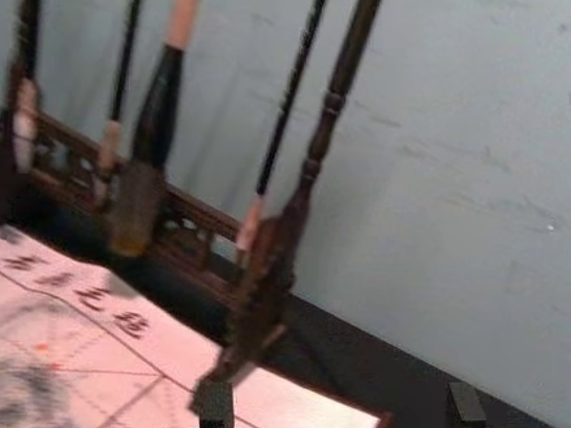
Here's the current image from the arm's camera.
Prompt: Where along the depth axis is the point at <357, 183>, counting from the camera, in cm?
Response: Maybe 42.7cm.

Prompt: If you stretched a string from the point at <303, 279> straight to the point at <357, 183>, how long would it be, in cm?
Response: Best guess: 10.3cm.

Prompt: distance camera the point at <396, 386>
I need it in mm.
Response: Maybe 389mm.

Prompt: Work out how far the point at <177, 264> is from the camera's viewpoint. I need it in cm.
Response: Estimated at 36.2cm.

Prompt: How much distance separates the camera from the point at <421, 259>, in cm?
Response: That's 41.7cm.

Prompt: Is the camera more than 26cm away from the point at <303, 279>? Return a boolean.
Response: true

